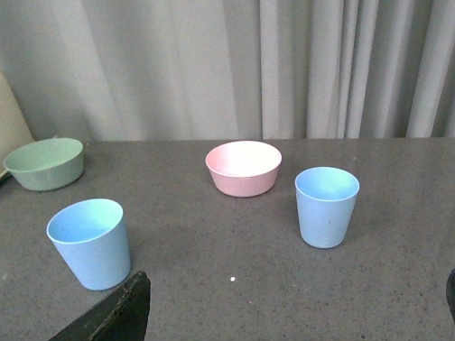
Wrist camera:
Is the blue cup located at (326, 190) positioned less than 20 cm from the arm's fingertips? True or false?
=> false
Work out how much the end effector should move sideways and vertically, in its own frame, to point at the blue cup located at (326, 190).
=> 6.9 cm to the right; 16.0 cm down
